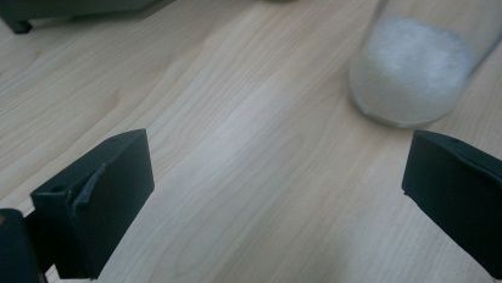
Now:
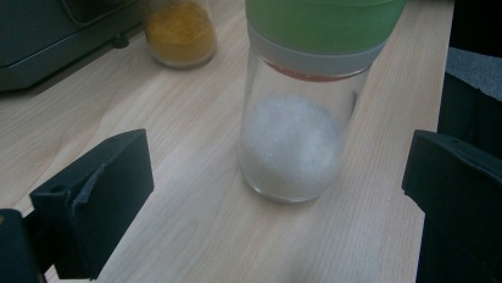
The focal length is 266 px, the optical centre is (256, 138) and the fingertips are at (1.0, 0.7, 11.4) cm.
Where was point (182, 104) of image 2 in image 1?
[280, 33]
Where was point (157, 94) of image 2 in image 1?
[255, 23]
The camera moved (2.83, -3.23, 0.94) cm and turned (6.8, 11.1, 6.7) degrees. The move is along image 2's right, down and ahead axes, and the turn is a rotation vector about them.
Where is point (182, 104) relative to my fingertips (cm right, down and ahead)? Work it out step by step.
Match in image 1: (280, 33)
Lens distortion: small
Corrected for the turn = (280, 33) rotated by (-6.8, -11.1, -6.7) degrees = (218, 69)
Shift in x = 218 - 182 = 36 px
Pixels from centre = 218 - 256 = -38 px
Depth = (focal length * move right - pixels from centre * move ahead) / shift = (266 * 2.83 - (-38) * 0.94) / 36 = (752.78 - (-35.72)) / 36 = 788.5 / 36 = 21.9 cm
Right of the camera = (x - centre x) * depth / focal length = (182 - 256) * 21.9 / 266 = -6.1 cm
Down from the camera = (y - centre y) * depth / focal length = (104 - 138) * 21.9 / 266 = -2.8 cm
Offset = (right, down, depth) - fingertips = (-6.1, -2.8, 21.9) - (1.0, 0.7, 11.4) = (-7.1, -3.5, 10.5) cm
Would the fingertips close on that exact spot? no
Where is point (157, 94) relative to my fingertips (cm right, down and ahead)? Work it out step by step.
Match in image 1: (255, 23)
Lens distortion: small
Corrected for the turn = (255, 23) rotated by (-6.8, -11.1, -6.7) degrees = (193, 60)
Shift in x = 193 - 157 = 36 px
Pixels from centre = 193 - 256 = -63 px
Depth = (focal length * move right - pixels from centre * move ahead) / shift = (266 * 2.83 - (-63) * 0.94) / 36 = (752.78 - (-59.22)) / 36 = 812 / 36 = 22.6 cm
Right of the camera = (x - centre x) * depth / focal length = (157 - 256) * 22.6 / 266 = -8.4 cm
Down from the camera = (y - centre y) * depth / focal length = (94 - 138) * 22.6 / 266 = -3.7 cm
Offset = (right, down, depth) - fingertips = (-8.4, -3.7, 22.6) - (1.0, 0.7, 11.4) = (-9.4, -4.4, 11.2) cm
Would the fingertips close on that exact spot? no
